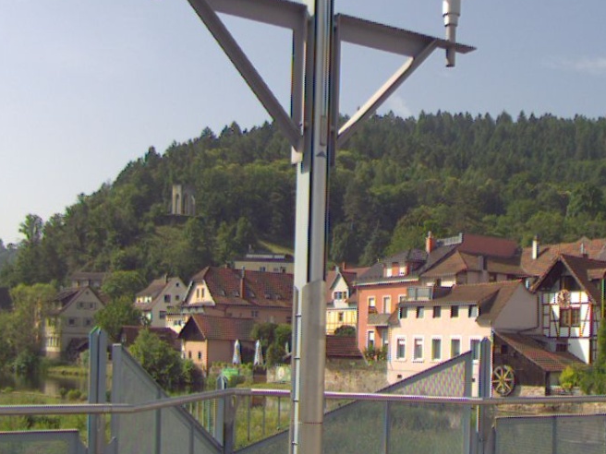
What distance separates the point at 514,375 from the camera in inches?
2866

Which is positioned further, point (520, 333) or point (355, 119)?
point (520, 333)

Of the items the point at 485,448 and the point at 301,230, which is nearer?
the point at 301,230

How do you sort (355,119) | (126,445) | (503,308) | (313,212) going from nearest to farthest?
(126,445) < (313,212) < (355,119) < (503,308)

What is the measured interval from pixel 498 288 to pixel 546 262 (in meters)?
5.03

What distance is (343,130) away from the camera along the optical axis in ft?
23.3

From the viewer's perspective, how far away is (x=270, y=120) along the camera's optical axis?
6727mm

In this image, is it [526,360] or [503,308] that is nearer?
[526,360]

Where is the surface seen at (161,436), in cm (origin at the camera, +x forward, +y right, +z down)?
(660, -105, 149)

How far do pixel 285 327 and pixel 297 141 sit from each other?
1.30 m

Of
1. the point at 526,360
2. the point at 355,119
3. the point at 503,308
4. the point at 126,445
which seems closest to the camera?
the point at 126,445

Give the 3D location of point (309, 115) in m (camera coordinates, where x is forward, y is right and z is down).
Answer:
(6.69, 0.05, -0.76)

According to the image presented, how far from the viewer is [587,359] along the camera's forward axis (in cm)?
6781

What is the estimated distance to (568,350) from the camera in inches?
2977

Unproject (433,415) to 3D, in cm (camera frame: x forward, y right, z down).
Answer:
(730, 107, 147)

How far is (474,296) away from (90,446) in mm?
73533

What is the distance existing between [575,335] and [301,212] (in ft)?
240

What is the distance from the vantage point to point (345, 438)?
742 centimetres

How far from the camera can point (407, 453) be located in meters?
7.41

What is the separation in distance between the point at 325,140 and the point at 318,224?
63cm

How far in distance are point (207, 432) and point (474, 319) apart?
71.1 meters

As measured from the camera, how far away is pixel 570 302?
76.8m

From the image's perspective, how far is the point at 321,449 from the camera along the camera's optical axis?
753 centimetres
